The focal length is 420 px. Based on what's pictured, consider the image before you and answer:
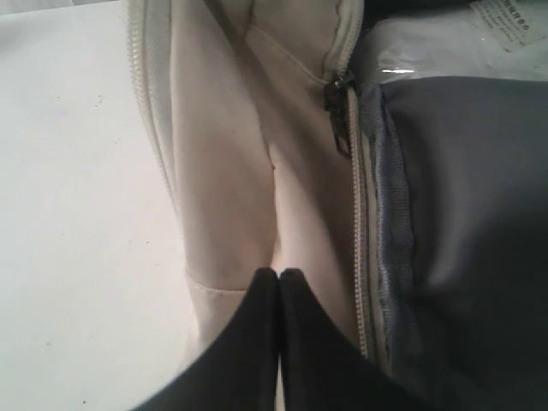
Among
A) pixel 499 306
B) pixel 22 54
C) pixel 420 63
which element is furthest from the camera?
pixel 22 54

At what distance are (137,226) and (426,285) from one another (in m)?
0.243

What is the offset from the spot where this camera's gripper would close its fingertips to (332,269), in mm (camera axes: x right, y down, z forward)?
(18, -5, 17)

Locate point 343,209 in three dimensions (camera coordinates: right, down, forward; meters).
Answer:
(0.026, 0.008, 0.154)

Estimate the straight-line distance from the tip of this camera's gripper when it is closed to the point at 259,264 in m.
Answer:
0.032

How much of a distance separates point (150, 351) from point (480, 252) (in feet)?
0.645

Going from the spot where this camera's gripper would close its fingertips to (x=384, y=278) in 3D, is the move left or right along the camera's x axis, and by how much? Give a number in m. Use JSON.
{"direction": "right", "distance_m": 0.032}

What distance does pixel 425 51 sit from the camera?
29.0 cm

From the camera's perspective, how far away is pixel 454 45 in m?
0.293

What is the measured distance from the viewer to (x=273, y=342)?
8.2cm

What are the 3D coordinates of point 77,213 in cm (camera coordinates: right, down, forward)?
(-15.7, 2.2, 34.2)

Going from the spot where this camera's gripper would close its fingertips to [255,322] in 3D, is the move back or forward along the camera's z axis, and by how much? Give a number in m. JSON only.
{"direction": "back", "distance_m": 0.033}

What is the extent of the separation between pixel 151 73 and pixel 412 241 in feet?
0.317

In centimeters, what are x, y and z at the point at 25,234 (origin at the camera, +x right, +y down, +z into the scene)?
(-19.4, 3.7, 33.4)

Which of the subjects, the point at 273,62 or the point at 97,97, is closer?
the point at 273,62

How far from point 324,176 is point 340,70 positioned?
1.53 inches

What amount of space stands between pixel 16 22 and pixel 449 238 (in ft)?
2.492

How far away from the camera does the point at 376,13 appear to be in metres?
0.325

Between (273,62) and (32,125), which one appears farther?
(32,125)

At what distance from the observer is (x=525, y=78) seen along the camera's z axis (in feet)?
0.900

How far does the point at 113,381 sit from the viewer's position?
0.238 meters

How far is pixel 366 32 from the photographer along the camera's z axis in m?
0.319

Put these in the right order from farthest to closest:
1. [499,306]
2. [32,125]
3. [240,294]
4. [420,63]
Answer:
[32,125], [420,63], [240,294], [499,306]

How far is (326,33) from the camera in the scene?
150mm

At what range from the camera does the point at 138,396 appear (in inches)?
9.06

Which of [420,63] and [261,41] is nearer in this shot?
[261,41]

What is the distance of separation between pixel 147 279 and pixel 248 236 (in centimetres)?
16.5
